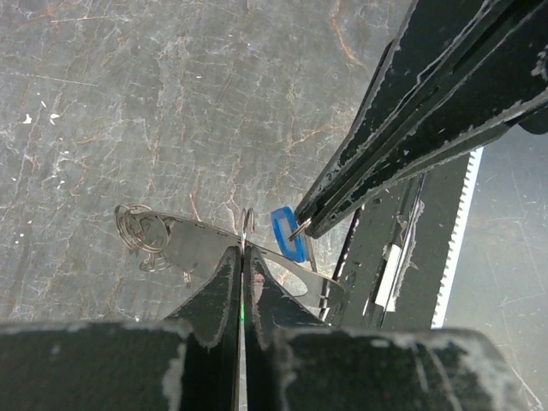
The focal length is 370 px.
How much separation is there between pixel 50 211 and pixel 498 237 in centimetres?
49.5

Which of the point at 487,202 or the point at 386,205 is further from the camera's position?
the point at 487,202

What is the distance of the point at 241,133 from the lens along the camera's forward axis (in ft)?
1.343

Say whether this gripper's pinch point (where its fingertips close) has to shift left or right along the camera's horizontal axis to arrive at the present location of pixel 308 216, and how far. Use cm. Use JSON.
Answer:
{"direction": "right", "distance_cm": 2.4}

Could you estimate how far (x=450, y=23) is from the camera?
0.082m

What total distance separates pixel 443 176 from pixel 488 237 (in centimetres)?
8.8

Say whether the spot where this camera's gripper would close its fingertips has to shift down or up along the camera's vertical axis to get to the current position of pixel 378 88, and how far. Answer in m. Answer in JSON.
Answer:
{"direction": "up", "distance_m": 0.048}

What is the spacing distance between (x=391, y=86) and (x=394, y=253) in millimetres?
349

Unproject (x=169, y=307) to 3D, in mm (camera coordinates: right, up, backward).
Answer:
(-98, -96, -339)

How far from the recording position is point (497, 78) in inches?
3.20

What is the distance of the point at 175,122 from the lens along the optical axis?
1.286ft

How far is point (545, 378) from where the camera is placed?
16.57 inches

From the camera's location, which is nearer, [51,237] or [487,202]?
[51,237]

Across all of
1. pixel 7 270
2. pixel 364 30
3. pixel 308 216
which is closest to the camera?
pixel 308 216

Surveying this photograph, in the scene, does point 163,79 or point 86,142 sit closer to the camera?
point 86,142

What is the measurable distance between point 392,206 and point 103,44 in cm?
37.3

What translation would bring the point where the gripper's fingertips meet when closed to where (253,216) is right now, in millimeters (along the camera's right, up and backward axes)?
(-9, 8, -237)

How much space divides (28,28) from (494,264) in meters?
0.584

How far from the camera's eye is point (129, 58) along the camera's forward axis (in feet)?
1.309

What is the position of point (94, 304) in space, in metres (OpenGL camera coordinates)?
(-0.163, -0.090, -0.323)

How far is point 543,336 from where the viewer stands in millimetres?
435

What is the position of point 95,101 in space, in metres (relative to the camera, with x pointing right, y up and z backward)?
(-0.188, 0.109, -0.375)

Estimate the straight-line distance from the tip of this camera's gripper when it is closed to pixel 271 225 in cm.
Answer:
23.9

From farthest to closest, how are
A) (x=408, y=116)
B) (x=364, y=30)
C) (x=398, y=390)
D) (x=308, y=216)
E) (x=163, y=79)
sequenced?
(x=364, y=30) → (x=163, y=79) → (x=308, y=216) → (x=408, y=116) → (x=398, y=390)

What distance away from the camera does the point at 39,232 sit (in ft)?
1.070

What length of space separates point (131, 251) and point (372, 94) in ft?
0.994

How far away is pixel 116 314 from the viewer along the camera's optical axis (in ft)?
1.067
